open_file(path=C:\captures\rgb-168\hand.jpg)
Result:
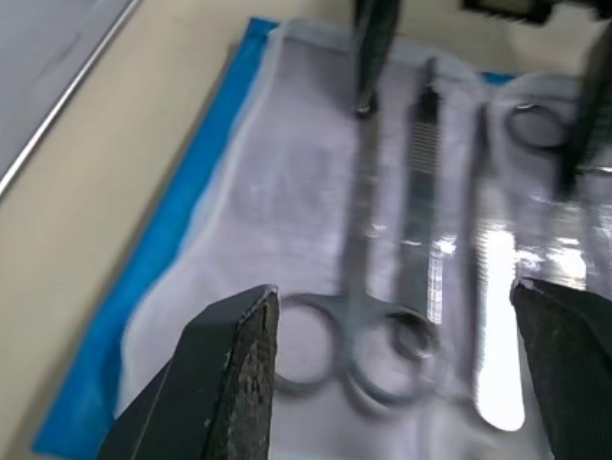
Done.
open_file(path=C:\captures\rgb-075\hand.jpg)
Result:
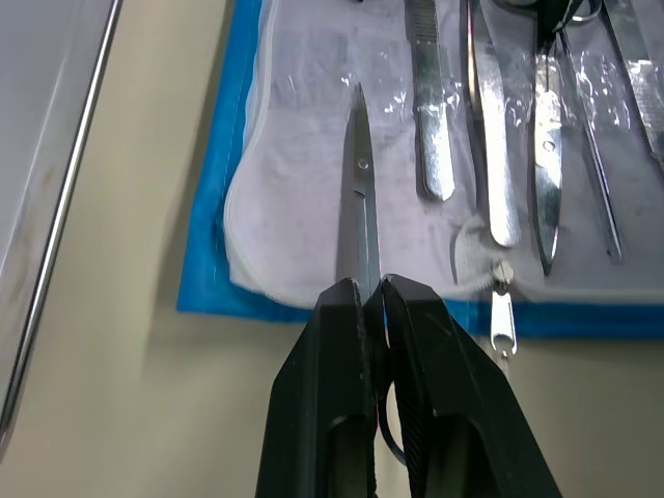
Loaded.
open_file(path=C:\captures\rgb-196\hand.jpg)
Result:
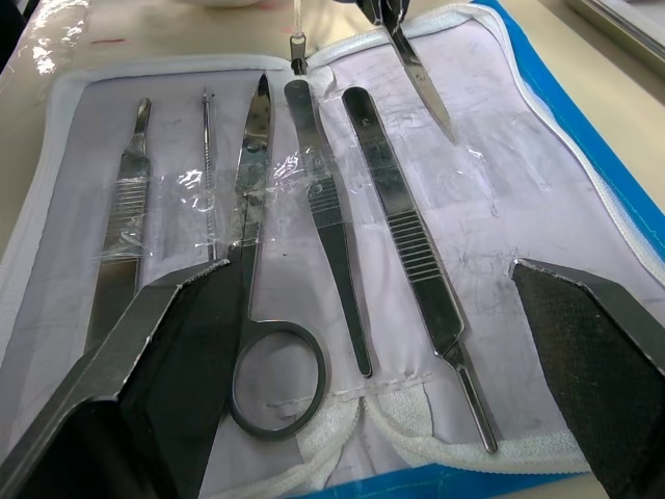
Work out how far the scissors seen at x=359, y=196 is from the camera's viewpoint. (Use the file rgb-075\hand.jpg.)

Around 12.0 cm

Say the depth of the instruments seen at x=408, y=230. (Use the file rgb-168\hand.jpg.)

Around 15.4 cm

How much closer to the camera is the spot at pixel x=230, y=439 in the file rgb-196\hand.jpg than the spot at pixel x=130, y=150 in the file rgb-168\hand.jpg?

9.5 cm

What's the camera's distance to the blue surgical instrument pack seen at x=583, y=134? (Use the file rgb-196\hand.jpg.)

Around 12.5 cm

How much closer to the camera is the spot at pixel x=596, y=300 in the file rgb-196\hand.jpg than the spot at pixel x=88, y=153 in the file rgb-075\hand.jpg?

7.1 cm

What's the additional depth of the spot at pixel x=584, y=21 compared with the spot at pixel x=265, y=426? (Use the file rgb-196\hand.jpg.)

Around 8.6 cm

